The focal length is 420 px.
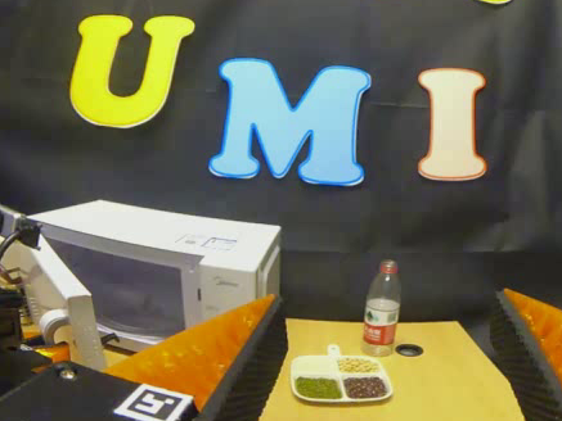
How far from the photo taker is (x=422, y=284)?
909mm

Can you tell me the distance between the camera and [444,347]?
764mm

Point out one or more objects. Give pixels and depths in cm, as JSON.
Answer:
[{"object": "divided plate", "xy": [341, 385], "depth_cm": 61.5}]

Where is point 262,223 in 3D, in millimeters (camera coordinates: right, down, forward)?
(-41, 35, 924)

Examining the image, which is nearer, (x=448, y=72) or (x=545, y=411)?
(x=545, y=411)

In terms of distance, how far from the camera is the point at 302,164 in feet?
2.96

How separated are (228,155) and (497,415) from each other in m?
0.77

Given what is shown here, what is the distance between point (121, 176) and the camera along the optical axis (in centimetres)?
92.8

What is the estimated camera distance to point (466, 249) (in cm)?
89.3

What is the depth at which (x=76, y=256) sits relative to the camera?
0.68m

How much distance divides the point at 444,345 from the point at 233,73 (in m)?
0.81

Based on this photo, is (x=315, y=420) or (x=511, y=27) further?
(x=511, y=27)

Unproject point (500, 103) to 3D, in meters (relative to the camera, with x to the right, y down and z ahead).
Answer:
(0.516, -0.278, 0.837)

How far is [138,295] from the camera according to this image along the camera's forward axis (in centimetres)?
69.7

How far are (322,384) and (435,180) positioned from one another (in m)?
0.56

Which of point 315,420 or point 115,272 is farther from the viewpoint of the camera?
point 115,272

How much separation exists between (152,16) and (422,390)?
104.9 cm

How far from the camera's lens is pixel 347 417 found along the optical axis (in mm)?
529
